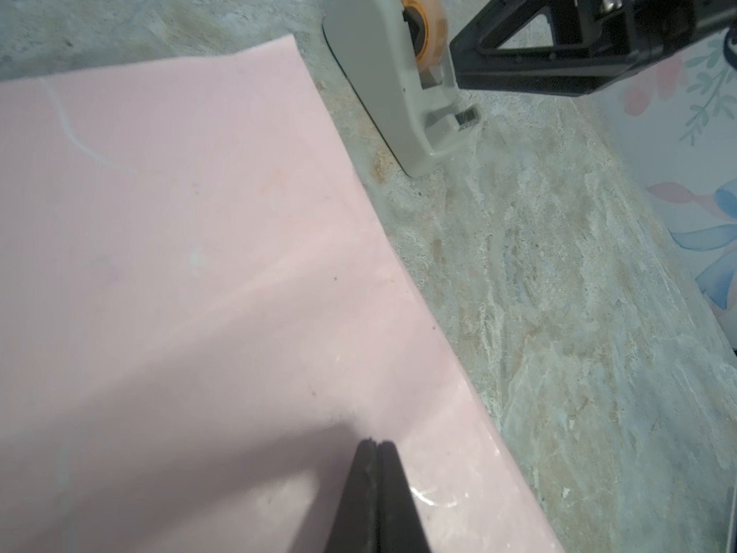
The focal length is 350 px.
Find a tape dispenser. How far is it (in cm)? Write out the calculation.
Position in the image: (396, 97)
Edges: (354, 90), (448, 33)
Span in pixels = sqrt((448 - 354)^2 + (90 - 33)^2) = 110 px
Physical span ≈ 6.6 cm
Depth = focal length * physical span / span in pixels = 350 * 6.6 / 110 = 21.0 cm
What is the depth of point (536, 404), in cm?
24.7
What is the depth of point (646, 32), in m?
0.157
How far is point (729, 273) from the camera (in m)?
0.476
